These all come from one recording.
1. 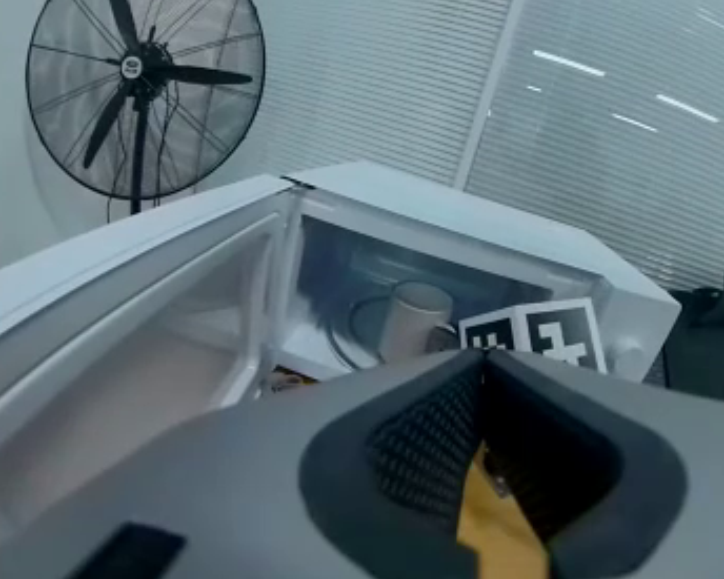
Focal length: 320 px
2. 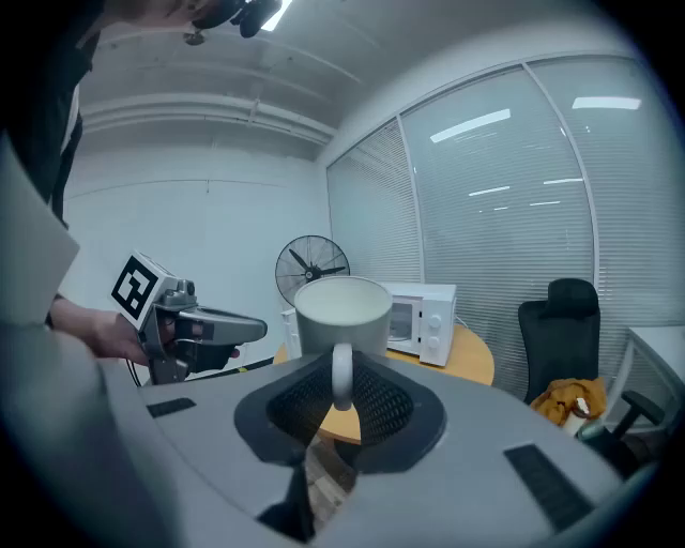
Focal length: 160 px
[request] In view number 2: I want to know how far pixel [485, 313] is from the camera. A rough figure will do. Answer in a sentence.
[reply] In camera coordinates, pixel [485, 313] has a depth of 79 centimetres.
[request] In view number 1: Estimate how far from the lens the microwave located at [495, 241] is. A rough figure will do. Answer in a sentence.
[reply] Relative to the camera, the microwave located at [495, 241] sits at a depth of 30 centimetres.
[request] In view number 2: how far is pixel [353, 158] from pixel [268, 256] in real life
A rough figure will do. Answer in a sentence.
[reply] The 3D distance between pixel [268, 256] and pixel [353, 158] comes to 140 centimetres.
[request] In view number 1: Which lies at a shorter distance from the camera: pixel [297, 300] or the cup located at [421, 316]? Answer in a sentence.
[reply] In the comparison between pixel [297, 300] and the cup located at [421, 316], the closer to the camera is the cup located at [421, 316].
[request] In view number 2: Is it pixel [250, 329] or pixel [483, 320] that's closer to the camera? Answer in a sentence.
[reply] Between pixel [483, 320] and pixel [250, 329], the nearer to the camera turns out to be pixel [250, 329].
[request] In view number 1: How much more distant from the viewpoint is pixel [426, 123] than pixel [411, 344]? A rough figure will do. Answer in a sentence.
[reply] Pixel [426, 123] is farther from the camera than pixel [411, 344] by 41 centimetres.
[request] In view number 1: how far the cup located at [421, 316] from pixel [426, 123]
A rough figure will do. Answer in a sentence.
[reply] The distance from the cup located at [421, 316] to pixel [426, 123] is 68 centimetres.
